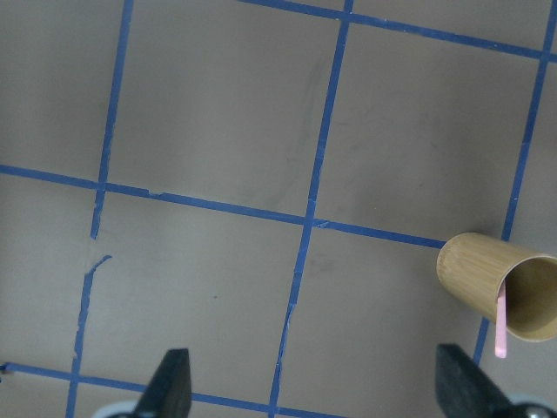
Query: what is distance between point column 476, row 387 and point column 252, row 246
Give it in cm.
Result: 37.3 cm
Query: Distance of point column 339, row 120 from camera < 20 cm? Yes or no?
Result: No
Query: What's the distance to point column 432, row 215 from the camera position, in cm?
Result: 47.8 cm
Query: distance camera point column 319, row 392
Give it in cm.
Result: 49.7 cm
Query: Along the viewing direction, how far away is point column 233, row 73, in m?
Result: 0.457 m
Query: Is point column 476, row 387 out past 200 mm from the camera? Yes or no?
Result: No
